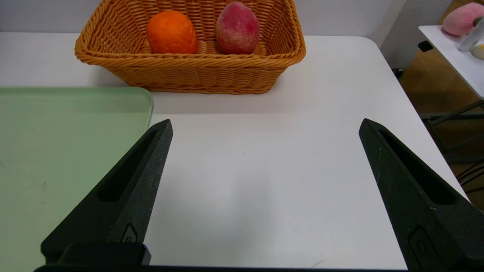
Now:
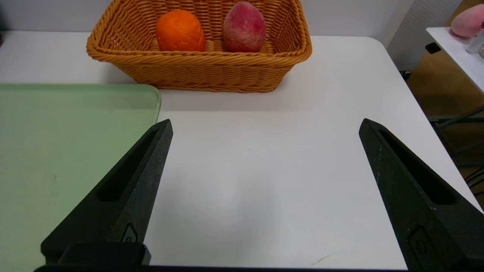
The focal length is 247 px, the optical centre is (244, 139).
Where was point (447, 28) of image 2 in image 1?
[439, 27]
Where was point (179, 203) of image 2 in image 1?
[172, 209]
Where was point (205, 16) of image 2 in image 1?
[197, 17]
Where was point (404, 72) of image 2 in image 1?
[397, 70]
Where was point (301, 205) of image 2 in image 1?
[296, 209]
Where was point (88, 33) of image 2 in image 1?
[77, 34]
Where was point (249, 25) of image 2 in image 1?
[242, 26]
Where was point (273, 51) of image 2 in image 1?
[266, 52]
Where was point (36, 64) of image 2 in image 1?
[23, 67]
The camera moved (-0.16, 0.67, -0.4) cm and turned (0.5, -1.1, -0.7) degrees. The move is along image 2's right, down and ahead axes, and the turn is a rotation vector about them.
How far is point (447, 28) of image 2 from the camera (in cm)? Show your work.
Match in image 1: (439, 27)
Lens distortion: small
Corrected for the turn = (439, 27) rotated by (-0.5, 1.1, 0.7) degrees = (447, 30)
Parallax in y = 30 − 28 = 2 px, too small to triangulate
Depth by eye ≈ 106.9 cm
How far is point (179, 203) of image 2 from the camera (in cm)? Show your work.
Match in image 1: (172, 209)
Lens distortion: small
Corrected for the turn = (172, 209) rotated by (-0.5, 1.1, 0.7) degrees = (176, 210)
Parallax in y = 210 − 203 = 7 px, too small to triangulate
Depth by eye ≈ 28.0 cm
